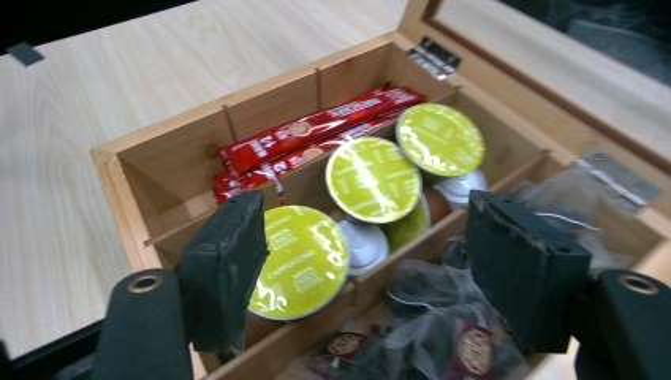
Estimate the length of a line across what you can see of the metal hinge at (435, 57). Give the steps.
Actual span ≈ 2.1 cm
Edge pixels: (426, 70), (443, 47)
Apparent span = sqrt((443 - 426)^2 + (70 - 47)^2) = 29 px
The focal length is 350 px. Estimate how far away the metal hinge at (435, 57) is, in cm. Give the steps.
Distance = focal length * actual span / apparent span = 350 * 2.1 / 29 = 25.3 cm
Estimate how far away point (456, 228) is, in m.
0.186
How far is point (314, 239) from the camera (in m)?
0.154
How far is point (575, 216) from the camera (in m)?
0.171
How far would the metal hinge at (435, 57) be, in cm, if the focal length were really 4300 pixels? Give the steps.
Distance = focal length * actual span / apparent span = 4300 * 2.1 / 29 = 311.4 cm
